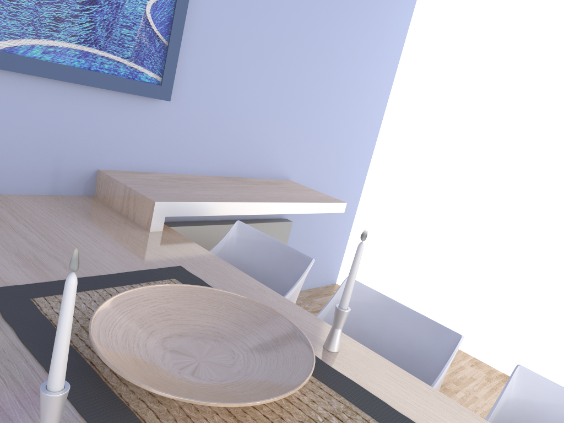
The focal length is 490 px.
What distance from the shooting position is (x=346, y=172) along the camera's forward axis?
11.7 feet

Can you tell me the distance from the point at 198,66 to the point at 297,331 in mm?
1579

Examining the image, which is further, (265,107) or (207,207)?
(265,107)

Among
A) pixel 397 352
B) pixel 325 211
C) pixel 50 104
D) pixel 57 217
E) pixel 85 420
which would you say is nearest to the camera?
pixel 85 420

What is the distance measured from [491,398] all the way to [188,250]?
2.02m

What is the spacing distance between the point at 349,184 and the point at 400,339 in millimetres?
2113

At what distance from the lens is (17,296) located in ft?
3.92

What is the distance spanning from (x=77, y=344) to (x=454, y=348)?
1.04m

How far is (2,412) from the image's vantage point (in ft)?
2.71

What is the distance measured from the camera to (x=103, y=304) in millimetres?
1096

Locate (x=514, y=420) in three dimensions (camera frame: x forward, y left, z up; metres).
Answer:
(1.34, -0.64, -0.57)

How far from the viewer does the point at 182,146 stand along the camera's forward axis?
244 cm

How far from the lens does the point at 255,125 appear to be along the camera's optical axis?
2.75 metres

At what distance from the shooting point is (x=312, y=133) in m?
3.13

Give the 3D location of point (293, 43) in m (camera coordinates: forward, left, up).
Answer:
(2.75, -0.07, 0.95)

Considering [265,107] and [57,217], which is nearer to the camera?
[57,217]

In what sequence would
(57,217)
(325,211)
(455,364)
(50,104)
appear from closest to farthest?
1. (57,217)
2. (50,104)
3. (325,211)
4. (455,364)

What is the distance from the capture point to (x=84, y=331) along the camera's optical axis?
1.12m

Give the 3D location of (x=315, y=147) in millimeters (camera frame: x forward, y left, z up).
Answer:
(3200, -218, 417)

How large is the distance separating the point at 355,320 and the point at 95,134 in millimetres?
1331

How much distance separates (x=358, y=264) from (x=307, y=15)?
1.94 metres

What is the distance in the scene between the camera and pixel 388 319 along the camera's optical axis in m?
1.65

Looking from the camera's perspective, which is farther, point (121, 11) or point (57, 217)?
point (121, 11)
